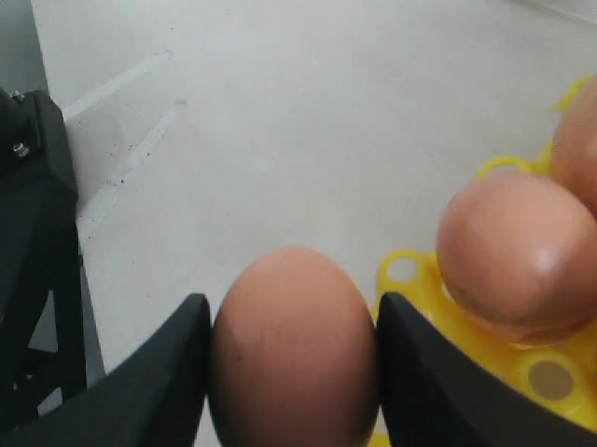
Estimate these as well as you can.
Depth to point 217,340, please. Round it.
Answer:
10 cm
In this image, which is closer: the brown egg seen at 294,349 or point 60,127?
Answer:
the brown egg seen at 294,349
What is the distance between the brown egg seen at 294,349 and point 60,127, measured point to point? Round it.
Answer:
30 cm
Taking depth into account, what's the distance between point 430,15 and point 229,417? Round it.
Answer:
28 cm
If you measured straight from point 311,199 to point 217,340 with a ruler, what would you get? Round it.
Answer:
14 cm
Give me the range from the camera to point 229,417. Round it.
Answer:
9 cm
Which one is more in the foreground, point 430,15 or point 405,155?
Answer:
point 405,155
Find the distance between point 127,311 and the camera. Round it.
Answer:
23 cm
